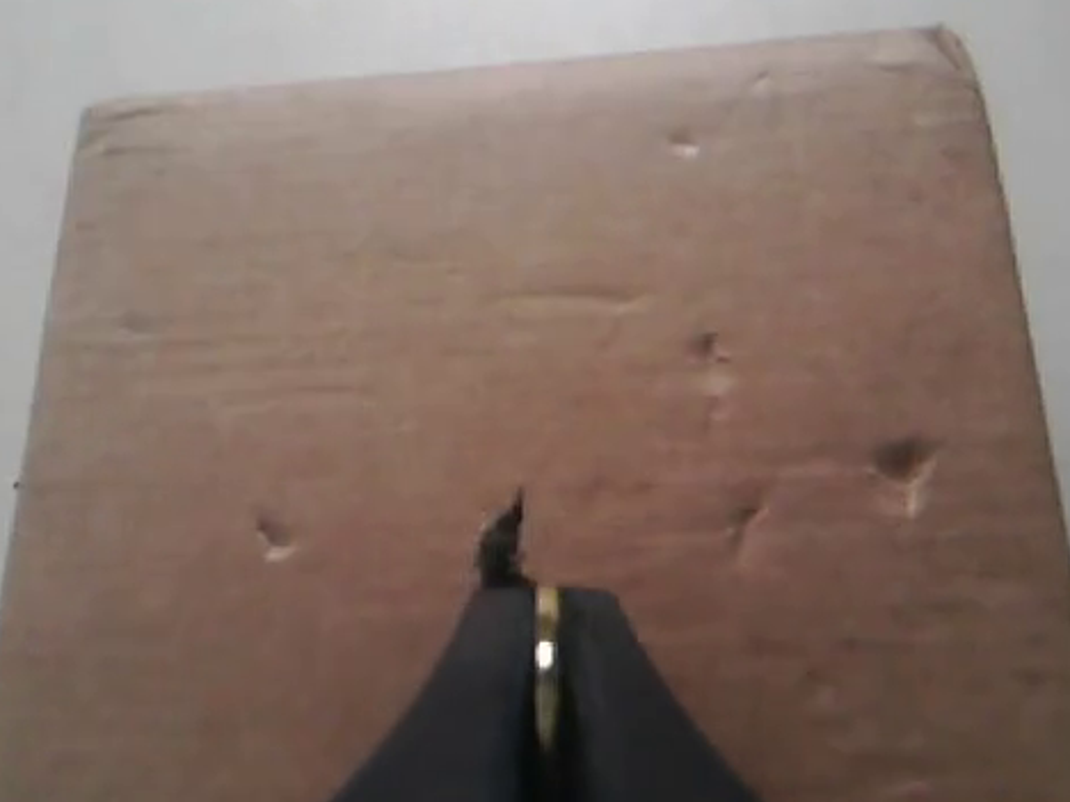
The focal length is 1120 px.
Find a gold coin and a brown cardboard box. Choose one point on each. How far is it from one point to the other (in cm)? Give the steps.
Gold coin: pixel (543, 650), depth ≈ 10.1 cm
Brown cardboard box: pixel (504, 286), depth ≈ 15.1 cm
Difference in the image plane ≈ 3.7 cm
Depth difference = 15.1 − 10.1 = 5.0 cm
Straight-line distance = √(difference in the image plane² + depth difference²) = √(3.7² + 5.0²) = 6.2 cm
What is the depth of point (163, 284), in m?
0.16
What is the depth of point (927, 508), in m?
0.13
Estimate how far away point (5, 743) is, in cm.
14.0
